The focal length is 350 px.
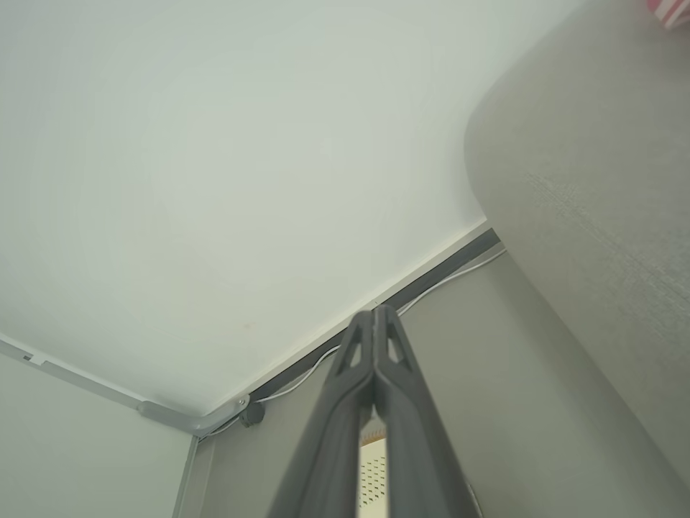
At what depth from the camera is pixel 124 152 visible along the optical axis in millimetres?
628

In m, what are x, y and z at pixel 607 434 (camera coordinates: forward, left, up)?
(0.421, -0.348, -0.231)

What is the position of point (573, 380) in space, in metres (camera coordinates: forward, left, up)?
(0.493, -0.343, -0.182)

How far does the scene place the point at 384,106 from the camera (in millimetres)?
616

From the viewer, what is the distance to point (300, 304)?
0.847 m

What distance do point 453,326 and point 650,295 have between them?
1.792 feet

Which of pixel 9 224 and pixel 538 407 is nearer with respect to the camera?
pixel 538 407

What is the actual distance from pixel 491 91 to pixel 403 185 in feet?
0.845

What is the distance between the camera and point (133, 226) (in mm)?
704

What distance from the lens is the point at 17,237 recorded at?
69.4cm

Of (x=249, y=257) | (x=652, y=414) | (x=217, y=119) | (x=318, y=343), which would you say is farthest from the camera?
(x=318, y=343)

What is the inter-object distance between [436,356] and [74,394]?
33.63 inches

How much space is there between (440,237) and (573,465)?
0.484m

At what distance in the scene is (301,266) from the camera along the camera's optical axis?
2.582ft

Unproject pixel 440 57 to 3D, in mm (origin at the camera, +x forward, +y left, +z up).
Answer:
(580, -152, 321)

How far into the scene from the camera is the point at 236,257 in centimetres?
76.0

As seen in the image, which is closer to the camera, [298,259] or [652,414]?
[652,414]

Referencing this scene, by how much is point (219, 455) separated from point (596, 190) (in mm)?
1122

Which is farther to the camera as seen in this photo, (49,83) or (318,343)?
(318,343)

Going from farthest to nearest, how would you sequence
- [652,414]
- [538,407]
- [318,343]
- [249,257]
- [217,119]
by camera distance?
[318,343]
[249,257]
[217,119]
[538,407]
[652,414]

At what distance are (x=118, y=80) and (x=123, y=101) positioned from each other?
0.029 meters

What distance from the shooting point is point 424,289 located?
0.840m

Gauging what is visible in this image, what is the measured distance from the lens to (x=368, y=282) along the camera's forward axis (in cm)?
82.6
